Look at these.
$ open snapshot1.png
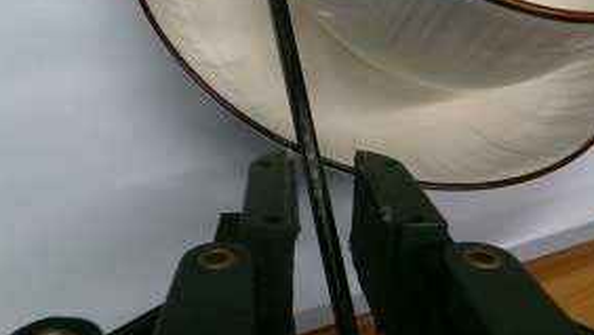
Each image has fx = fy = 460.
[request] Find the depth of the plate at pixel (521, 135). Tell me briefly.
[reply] The plate at pixel (521, 135) sits about 15.4 cm away.
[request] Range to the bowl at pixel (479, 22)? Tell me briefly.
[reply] Roughly 10.0 cm.
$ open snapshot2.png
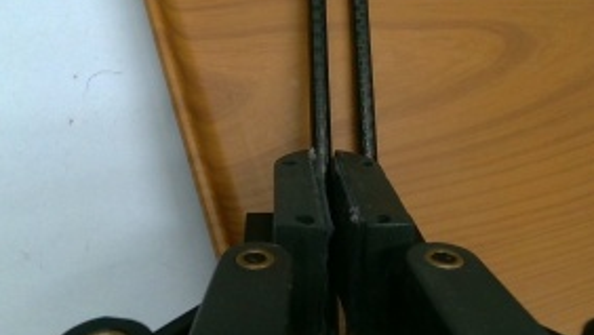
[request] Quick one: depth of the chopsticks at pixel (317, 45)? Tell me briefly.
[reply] Looks like 12.7 cm.
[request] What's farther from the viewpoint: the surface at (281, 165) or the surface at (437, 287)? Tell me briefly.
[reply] I'd go with the surface at (281, 165).
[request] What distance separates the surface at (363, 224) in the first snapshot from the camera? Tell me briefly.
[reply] Roughly 9.4 cm from the viewpoint.
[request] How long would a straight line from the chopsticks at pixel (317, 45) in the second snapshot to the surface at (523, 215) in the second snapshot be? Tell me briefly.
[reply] roughly 7.3 cm
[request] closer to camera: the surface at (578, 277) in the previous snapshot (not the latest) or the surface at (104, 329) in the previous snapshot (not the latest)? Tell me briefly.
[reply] The surface at (104, 329) in the previous snapshot (not the latest), I think.
